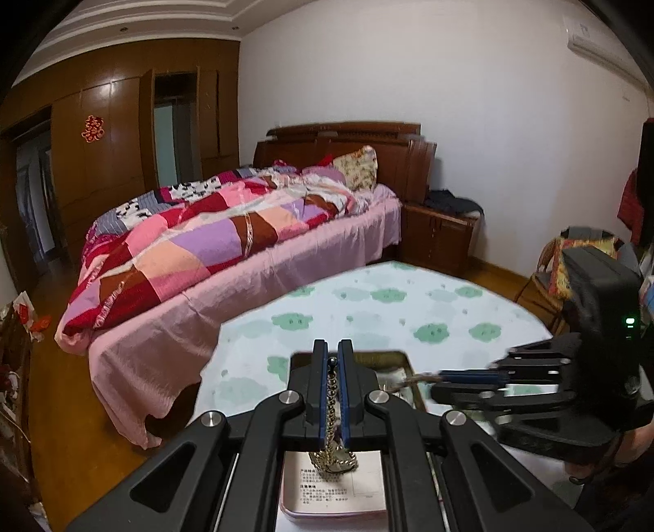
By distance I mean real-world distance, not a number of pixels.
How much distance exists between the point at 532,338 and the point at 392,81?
217.4 cm

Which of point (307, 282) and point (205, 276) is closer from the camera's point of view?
point (205, 276)

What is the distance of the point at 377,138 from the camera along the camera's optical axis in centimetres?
176.1

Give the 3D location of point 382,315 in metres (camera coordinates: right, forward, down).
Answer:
(0.092, 0.431, 0.058)

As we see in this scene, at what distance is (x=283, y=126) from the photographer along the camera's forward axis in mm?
2479

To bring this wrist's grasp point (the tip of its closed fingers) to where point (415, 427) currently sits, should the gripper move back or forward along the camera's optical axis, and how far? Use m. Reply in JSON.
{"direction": "back", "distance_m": 0.068}

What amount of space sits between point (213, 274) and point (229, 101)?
3.216 metres

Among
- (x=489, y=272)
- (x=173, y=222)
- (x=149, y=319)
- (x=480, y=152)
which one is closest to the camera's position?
(x=149, y=319)

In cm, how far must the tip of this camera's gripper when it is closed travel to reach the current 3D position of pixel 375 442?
6.7

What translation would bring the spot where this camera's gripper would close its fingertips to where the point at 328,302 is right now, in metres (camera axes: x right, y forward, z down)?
(-0.002, 0.327, 0.002)

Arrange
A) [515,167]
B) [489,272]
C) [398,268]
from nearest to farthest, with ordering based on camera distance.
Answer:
[398,268] < [515,167] < [489,272]

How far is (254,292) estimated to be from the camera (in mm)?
894

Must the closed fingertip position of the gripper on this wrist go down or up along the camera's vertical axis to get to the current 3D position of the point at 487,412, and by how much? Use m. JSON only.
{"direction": "down", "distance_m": 0.048}

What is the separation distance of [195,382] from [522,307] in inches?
61.71

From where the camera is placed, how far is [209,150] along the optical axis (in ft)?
8.906

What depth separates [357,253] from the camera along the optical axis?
1.363 meters

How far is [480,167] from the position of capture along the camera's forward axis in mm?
1491

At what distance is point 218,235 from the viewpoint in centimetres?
86.3

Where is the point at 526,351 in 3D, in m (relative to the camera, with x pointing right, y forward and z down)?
(0.157, 0.149, 0.055)

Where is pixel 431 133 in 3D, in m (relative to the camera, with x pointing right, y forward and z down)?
(0.798, 1.602, -1.163)

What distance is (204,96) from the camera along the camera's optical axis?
2262 mm

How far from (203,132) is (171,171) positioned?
969mm

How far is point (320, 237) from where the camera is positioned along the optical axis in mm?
1174

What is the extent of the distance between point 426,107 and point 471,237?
1.104m

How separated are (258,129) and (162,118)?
5.346 feet

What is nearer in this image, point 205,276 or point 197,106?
point 205,276

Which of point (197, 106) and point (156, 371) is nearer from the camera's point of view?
point (156, 371)
